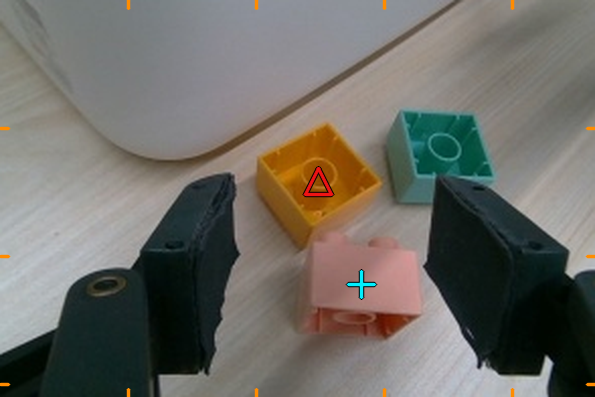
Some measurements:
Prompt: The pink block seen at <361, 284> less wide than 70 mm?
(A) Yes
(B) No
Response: (A)

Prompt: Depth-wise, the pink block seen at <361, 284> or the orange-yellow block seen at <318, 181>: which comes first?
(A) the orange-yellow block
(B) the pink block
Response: (B)

